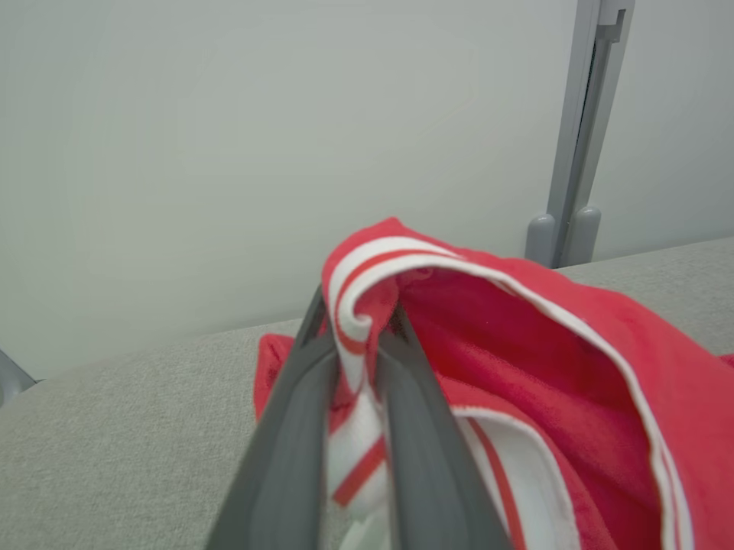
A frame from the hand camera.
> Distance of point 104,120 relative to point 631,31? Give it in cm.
Around 61.8 centimeters, point to point.
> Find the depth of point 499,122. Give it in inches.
Roughly 18.2 inches.
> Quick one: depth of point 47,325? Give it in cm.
Its depth is about 60.7 centimeters.
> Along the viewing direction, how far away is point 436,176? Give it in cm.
Its depth is about 50.0 centimeters.
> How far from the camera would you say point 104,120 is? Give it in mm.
It's 419 millimeters away.
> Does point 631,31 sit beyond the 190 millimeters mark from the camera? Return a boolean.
True
